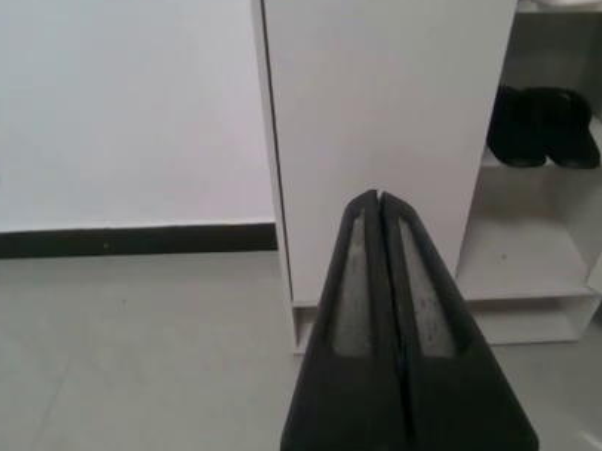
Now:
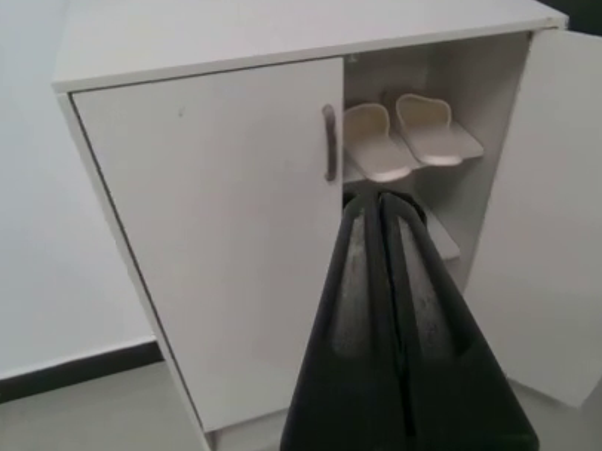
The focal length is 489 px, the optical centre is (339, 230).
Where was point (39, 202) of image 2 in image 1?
[179, 29]
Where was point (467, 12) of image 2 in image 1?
out of view
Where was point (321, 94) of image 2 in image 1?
out of view
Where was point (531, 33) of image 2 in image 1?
out of view
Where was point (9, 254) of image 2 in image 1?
[142, 87]
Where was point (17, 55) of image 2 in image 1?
out of view
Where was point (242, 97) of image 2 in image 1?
out of view
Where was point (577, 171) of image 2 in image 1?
out of view
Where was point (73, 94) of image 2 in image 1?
out of view
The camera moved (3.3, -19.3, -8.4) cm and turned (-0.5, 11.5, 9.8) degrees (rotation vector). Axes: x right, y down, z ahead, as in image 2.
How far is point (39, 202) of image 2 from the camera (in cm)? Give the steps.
In image 1: (179, 29)
Lens distortion: small
Without the rotation = (179, 29) rotated by (0.5, -11.5, -9.8) degrees = (23, 46)
Disparity in y = 46 - 202 = -156 px
Pixels from centre = 46 - 230 = -184 px
Depth = (focal length * move down - pixels from centre * move ahead) / disparity = (489 * (-19.3) - (-184) * (-8.4)) / (-156) = (-9437.7 - 1545.6) / (-156) = -10983.3 / (-156) = 70.4 cm
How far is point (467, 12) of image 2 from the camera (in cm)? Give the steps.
In image 1: out of view, so can't triangulate
Depth by eye ~ 47.3 cm
